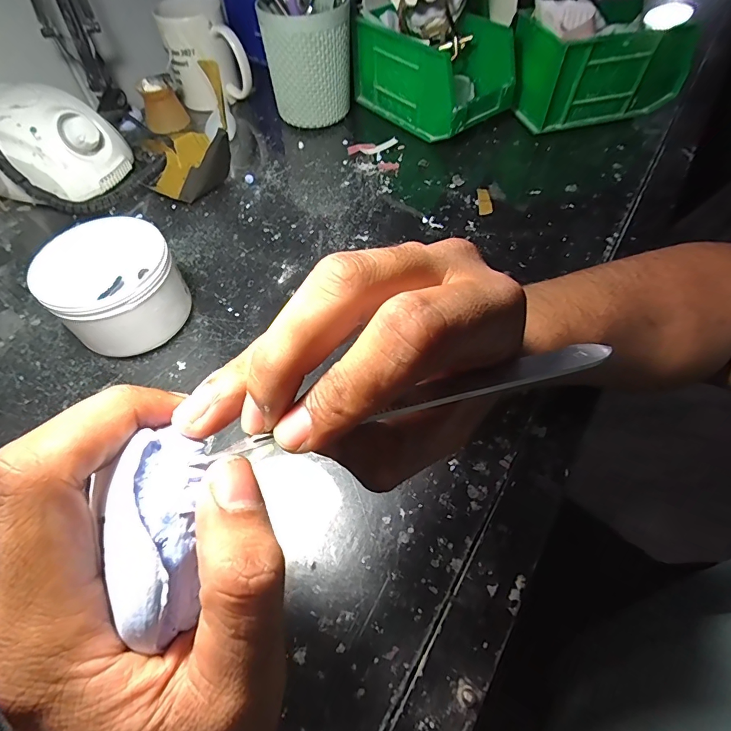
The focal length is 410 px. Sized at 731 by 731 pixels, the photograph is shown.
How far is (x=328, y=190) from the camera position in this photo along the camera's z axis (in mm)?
426

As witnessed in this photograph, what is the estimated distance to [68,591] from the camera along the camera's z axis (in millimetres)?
94

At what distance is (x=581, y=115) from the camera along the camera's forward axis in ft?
1.548

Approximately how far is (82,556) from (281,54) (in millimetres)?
504

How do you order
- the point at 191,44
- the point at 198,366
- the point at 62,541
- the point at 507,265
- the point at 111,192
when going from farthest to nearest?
1. the point at 191,44
2. the point at 111,192
3. the point at 507,265
4. the point at 198,366
5. the point at 62,541

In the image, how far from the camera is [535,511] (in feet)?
1.275

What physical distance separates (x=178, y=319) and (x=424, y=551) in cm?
24.7

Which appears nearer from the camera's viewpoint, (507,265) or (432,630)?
(432,630)

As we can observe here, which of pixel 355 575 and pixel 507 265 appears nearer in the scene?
pixel 355 575

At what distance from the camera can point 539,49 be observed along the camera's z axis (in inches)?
17.21

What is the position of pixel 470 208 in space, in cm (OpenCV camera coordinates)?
(10.2, -15.4, 40.5)

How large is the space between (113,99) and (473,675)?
657mm

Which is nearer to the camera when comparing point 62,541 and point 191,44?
point 62,541

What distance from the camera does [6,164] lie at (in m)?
0.381

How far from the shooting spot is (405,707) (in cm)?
19.6

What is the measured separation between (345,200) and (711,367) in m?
0.331

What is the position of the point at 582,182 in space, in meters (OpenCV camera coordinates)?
(0.218, -0.184, 0.420)

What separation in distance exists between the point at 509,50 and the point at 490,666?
1.753ft

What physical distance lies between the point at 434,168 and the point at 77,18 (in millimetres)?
394

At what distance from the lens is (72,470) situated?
0.314ft

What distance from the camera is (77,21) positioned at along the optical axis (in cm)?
41.4

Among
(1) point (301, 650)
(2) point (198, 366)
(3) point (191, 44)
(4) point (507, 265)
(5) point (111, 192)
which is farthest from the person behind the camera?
(3) point (191, 44)

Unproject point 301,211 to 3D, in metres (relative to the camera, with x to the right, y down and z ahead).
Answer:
(-0.064, -0.154, 0.408)
